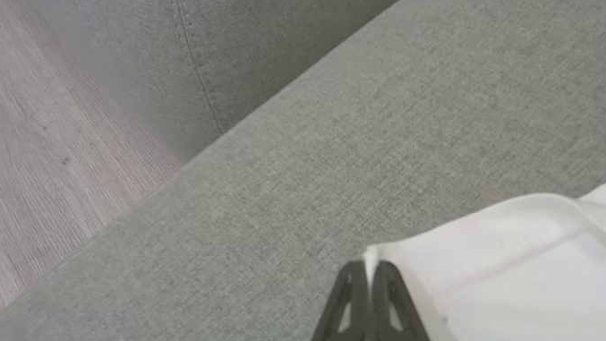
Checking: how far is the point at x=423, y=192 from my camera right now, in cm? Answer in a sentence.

The camera is separated from the point at x=423, y=192 by 14 cm.

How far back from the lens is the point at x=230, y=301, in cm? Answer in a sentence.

Measured from the camera, the point at x=230, y=301 is 14 cm away.

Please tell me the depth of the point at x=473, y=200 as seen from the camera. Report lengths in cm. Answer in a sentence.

The range from the camera to the point at x=473, y=200 is 13 cm.

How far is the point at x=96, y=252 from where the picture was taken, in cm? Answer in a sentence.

The point at x=96, y=252 is at a depth of 17 cm.

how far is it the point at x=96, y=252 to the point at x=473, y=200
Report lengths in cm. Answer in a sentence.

The real-world distance between the point at x=96, y=252 and the point at x=473, y=200 is approximately 14 cm.

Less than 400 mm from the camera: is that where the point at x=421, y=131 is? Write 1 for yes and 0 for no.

1

